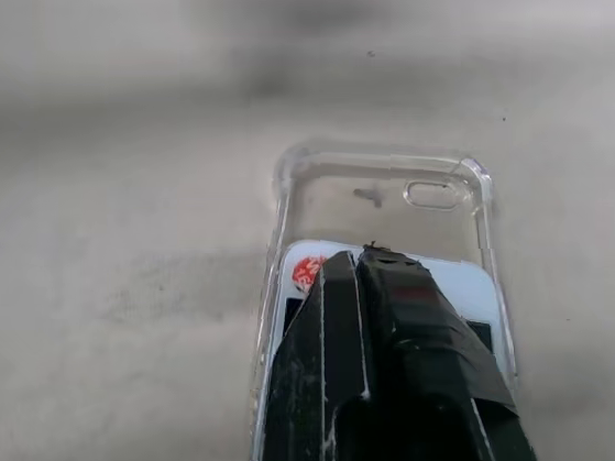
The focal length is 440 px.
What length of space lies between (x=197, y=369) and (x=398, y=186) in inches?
2.71

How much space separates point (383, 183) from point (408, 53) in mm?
48

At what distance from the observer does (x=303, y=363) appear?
0.203ft

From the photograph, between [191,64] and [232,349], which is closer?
[232,349]

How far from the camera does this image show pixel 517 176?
12.4 cm

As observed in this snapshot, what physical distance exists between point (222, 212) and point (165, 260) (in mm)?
18

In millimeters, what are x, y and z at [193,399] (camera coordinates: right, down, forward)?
(-25, 36, 93)

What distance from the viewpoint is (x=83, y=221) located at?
10.5 centimetres

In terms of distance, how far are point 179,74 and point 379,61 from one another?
0.059 m

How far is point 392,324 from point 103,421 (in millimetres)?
66

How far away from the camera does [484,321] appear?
99mm

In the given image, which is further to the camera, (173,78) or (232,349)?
(173,78)

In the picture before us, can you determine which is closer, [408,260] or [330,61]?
[408,260]

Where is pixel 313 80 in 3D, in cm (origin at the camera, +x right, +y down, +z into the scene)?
(0.2, -4.4, 12.7)

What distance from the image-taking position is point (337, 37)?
0.438ft

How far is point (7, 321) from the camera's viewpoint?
0.095 metres

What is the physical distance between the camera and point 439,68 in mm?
135

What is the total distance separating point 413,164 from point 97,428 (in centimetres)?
9.9

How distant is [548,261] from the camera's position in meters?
0.115

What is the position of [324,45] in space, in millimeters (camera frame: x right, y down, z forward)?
(5, -56, 132)

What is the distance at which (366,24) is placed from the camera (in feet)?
0.451
